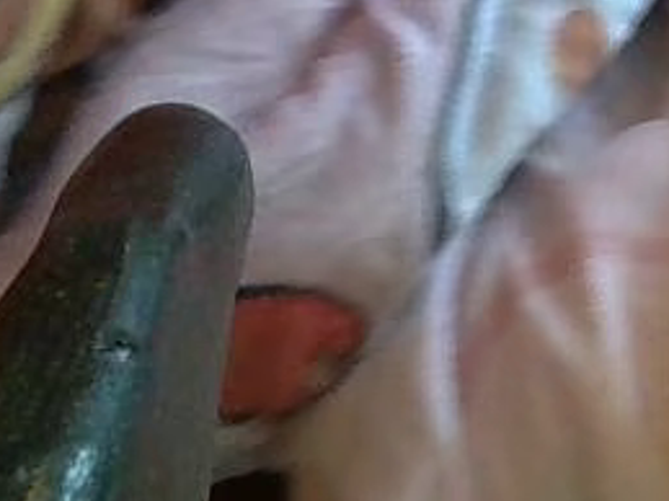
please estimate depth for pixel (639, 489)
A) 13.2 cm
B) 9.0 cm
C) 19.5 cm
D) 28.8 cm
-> D
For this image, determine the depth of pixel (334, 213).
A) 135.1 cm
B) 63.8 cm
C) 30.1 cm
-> C
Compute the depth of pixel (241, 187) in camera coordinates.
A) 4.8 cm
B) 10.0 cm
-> B
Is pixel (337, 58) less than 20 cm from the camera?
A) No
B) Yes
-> A
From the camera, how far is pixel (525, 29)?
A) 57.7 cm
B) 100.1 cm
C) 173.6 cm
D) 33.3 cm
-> D
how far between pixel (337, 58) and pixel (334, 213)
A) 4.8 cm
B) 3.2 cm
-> A
